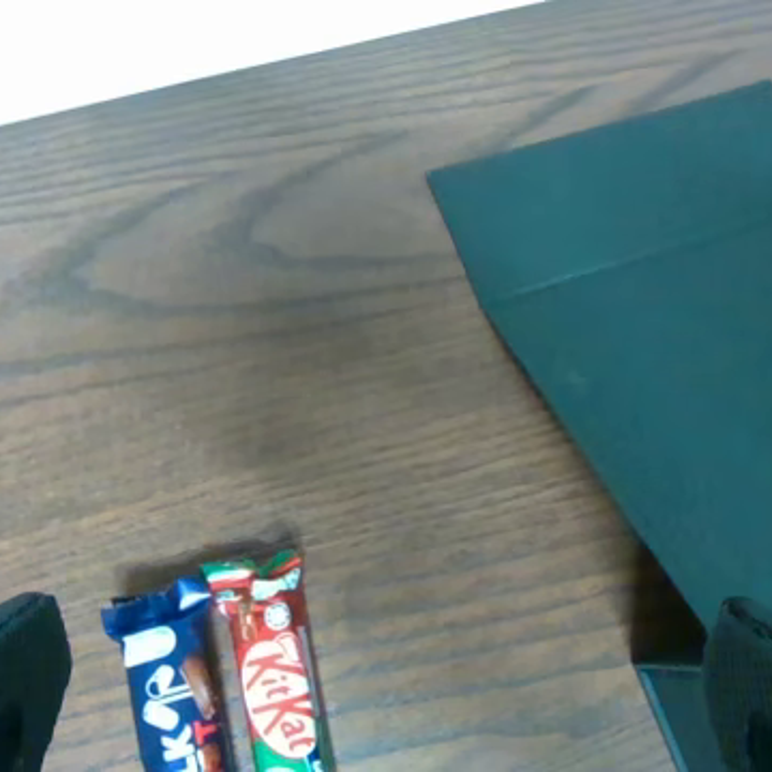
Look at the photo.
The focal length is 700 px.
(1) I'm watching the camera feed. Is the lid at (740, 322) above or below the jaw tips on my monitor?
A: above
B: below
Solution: A
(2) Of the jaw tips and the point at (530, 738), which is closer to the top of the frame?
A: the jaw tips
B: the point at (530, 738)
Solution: A
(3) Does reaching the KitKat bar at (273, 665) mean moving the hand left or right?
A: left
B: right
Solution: A
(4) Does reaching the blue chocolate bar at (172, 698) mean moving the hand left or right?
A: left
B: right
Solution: A
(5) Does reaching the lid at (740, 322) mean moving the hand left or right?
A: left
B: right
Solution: B
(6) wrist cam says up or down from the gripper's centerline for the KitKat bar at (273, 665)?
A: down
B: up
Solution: A
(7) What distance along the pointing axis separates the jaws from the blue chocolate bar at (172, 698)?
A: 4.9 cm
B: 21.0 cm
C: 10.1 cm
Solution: C
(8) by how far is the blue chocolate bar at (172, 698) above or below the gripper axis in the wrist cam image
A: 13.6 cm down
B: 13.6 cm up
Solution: A
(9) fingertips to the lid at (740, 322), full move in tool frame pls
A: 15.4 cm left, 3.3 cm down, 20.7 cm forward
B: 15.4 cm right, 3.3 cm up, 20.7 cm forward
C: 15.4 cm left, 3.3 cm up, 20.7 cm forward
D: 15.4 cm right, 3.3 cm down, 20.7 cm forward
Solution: D
